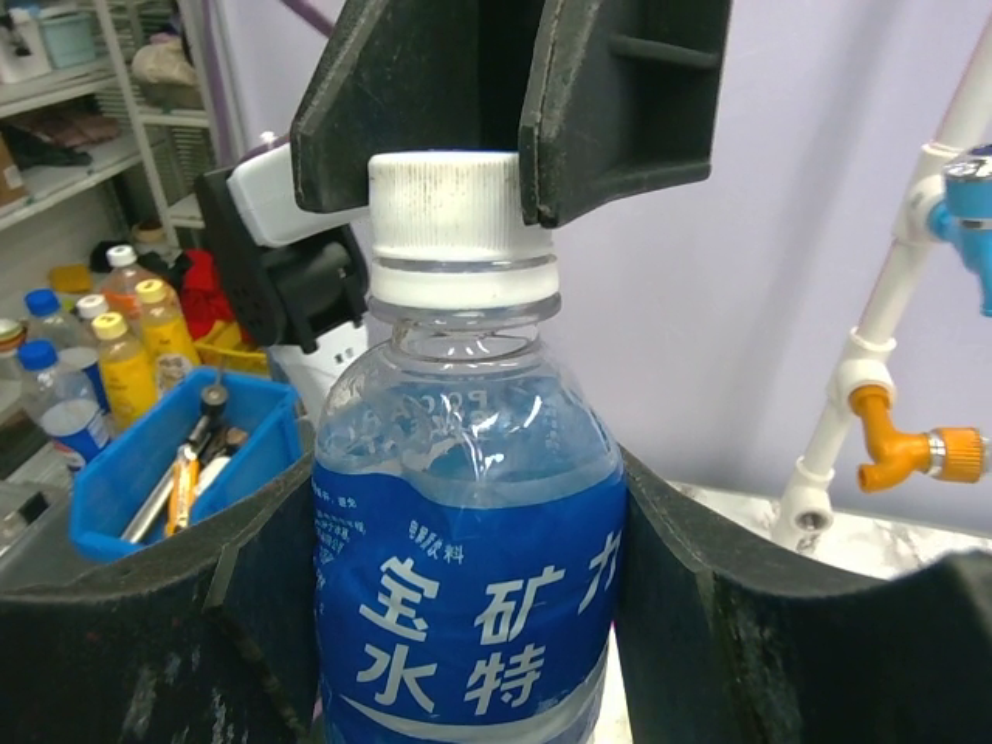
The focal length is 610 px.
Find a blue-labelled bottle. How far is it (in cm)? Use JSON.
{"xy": [465, 605], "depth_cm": 9.1}
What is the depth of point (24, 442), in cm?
198.0
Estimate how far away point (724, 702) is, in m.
0.07
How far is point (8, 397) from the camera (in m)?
1.94
